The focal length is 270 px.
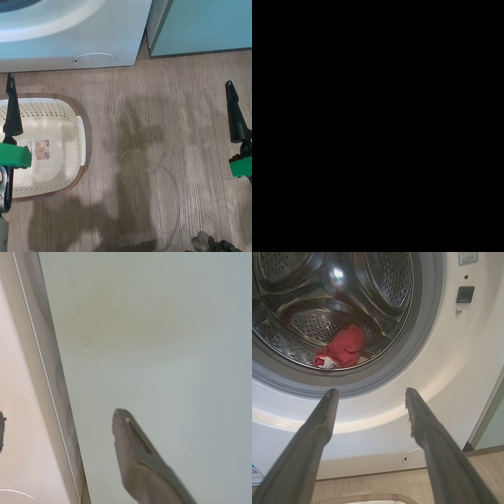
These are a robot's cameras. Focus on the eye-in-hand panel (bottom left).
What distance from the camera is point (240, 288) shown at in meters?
0.275

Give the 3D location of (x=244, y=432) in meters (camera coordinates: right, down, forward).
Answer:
(0.147, 0.070, 0.386)

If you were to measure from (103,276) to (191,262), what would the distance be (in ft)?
0.255

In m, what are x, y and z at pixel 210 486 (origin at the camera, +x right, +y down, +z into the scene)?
(0.125, 0.166, 0.450)

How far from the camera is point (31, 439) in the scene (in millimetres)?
364

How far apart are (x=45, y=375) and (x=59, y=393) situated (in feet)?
0.117

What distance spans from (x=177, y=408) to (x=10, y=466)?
0.271m

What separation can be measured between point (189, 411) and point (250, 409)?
69mm

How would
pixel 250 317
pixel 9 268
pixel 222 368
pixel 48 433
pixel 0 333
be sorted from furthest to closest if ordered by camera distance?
pixel 48 433 → pixel 222 368 → pixel 250 317 → pixel 0 333 → pixel 9 268

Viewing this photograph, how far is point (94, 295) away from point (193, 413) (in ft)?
0.635

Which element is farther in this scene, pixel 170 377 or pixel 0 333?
pixel 170 377

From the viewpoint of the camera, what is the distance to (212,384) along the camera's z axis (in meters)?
0.336

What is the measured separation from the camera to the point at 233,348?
0.311m

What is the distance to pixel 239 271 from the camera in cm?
26.5

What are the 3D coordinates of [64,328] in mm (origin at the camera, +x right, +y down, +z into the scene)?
(-64, -52, 276)

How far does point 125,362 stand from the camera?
30.8cm

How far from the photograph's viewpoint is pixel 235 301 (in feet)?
0.924

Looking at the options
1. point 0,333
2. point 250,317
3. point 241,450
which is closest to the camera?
point 0,333

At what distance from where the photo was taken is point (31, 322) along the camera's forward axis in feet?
0.904

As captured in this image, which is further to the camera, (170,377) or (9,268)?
(170,377)

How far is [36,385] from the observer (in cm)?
31.3

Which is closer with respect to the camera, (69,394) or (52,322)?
(52,322)

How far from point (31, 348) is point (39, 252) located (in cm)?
10.5
